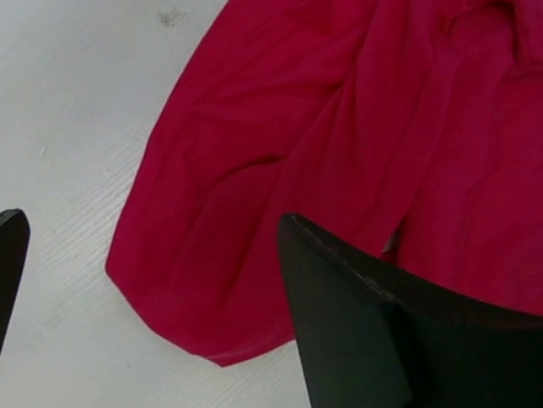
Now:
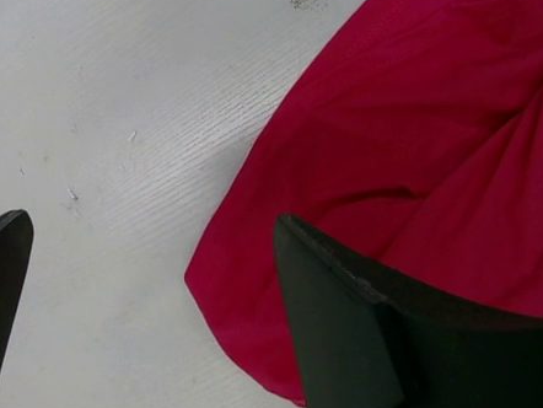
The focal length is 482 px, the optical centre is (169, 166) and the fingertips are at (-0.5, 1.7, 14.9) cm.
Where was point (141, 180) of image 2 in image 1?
[56, 189]
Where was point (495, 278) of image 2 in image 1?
[350, 212]
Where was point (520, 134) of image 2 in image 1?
[345, 100]
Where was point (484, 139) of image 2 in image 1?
[321, 107]
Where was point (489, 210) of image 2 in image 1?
[334, 159]
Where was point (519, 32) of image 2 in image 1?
[332, 24]
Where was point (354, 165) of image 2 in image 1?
[231, 143]
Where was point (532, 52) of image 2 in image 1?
[344, 37]
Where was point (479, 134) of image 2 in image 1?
[318, 104]
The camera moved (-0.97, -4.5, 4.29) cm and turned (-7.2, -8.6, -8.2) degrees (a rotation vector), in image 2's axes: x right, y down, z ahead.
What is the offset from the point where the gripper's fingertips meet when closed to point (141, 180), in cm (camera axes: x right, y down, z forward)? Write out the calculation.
Match in image 1: (56, 189)
Lens distortion: small
Without the rotation = (56, 189) rotated by (7.2, 8.6, 8.2) degrees = (132, 118)
Disparity in y = 118 - 180 = -62 px
Pixels from centre = 118 - 166 = -48 px
Depth = (focal length · move down - pixels from centre · move ahead) / disparity = (482 · (-4.5) - (-48) · 4.29) / (-62) = (-2169 - (-205.92)) / (-62) = -1963.08 / (-62) = 31.7 cm
Right of the camera = (x - centre x) · depth / focal length = (141 - 169) · 31.7 / 482 = -1.8 cm
Down from the camera = (y - centre y) · depth / focal length = (180 - 166) · 31.7 / 482 = 0.9 cm
Offset = (right, down, depth) - fingertips = (-1.8, 0.9, 31.7) - (-0.5, 1.7, 14.9) = (-1.3, -0.8, 16.8) cm
If I closed now, would that point be between the fingertips? no
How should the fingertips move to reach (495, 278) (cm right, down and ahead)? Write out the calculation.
Match in image 1: (350, 212)
Lens distortion: small
Without the rotation = (350, 212) rotated by (7.2, 8.6, 8.2) degrees = (431, 185)
Disparity in y = 185 - 278 = -93 px
Pixels from centre = 185 - 166 = 19 px
Depth = (focal length · move down - pixels from centre · move ahead) / disparity = (482 · (-4.5) - 19 · 4.29) / (-93) = (-2169 - 81.51) / (-93) = -2250.51 / (-93) = 24.2 cm
Right of the camera ≈ 16.6 cm
Down from the camera ≈ 5.7 cm
Offset = (right, down, depth) - fingertips = (16.6, 5.7, 24.2) - (-0.5, 1.7, 14.9) = (17.1, 4.0, 9.3) cm
If I closed now, would that point be between the fingertips? no
